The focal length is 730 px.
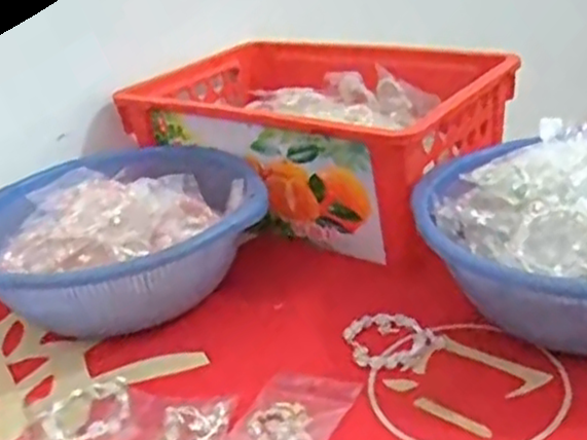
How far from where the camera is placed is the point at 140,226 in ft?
1.992

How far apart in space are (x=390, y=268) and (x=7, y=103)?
0.503 metres

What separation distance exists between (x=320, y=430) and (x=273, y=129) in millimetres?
286

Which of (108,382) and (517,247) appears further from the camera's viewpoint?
(108,382)

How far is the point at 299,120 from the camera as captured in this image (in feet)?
2.083

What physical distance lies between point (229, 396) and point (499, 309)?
0.203 metres

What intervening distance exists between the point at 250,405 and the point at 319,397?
50 millimetres

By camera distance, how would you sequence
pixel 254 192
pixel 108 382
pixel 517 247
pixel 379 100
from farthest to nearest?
pixel 379 100 > pixel 254 192 > pixel 108 382 > pixel 517 247

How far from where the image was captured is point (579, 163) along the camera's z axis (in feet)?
1.731

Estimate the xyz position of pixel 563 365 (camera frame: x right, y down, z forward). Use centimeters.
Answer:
(19.6, 10.5, 52.5)

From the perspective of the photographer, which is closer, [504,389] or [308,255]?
[504,389]

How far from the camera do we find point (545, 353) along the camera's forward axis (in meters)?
0.530

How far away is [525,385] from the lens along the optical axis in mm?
510

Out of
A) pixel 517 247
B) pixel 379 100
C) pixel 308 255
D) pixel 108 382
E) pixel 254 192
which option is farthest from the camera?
pixel 379 100

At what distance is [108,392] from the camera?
55.0 cm

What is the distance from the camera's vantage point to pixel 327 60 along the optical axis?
83.6 centimetres

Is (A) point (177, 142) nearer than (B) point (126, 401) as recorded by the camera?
No

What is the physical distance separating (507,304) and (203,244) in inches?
9.01

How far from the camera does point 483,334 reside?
561 mm

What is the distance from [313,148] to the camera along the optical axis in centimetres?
65.1

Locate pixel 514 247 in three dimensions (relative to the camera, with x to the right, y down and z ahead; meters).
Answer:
(0.154, 0.019, 0.507)

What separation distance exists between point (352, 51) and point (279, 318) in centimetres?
34.8

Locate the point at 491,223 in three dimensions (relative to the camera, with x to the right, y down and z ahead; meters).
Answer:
(0.143, 0.003, 0.524)
